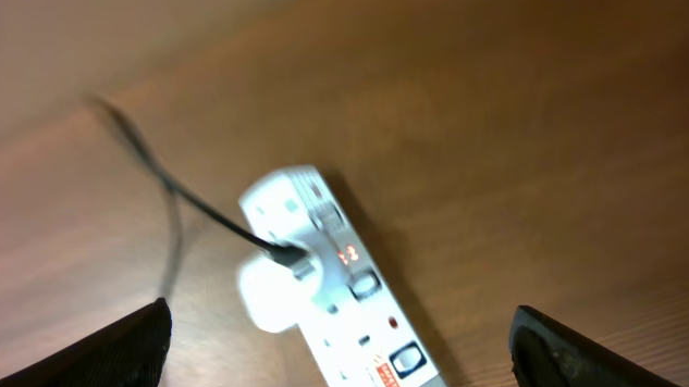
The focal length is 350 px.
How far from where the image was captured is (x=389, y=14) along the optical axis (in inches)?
11.20

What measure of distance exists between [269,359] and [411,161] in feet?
0.570

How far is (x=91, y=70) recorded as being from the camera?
355mm

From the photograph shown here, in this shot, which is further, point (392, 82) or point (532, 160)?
point (392, 82)

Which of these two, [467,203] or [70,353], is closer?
[70,353]

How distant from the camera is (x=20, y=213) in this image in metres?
0.341

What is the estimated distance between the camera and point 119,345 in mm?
73

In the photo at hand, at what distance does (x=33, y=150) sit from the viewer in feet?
1.166

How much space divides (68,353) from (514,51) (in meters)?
0.287

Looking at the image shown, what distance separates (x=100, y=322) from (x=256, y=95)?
231 millimetres

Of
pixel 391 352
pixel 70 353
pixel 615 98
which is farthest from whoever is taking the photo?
pixel 615 98

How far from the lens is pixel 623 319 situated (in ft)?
0.670

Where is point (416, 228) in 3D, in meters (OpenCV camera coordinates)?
(0.049, 0.024, 0.244)

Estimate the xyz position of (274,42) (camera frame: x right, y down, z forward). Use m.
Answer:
(-0.061, -0.132, 0.307)

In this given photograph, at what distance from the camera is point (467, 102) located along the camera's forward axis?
9.96 inches

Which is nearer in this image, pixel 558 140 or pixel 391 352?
pixel 391 352

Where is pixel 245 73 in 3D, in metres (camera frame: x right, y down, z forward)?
(-0.087, -0.106, 0.308)

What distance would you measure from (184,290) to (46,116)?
25.7 cm

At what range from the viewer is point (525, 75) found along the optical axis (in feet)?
0.810

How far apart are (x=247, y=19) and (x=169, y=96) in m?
0.102

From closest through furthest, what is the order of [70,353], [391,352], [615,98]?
[70,353], [391,352], [615,98]

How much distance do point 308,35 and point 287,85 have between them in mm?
48

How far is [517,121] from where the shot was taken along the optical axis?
0.241 m
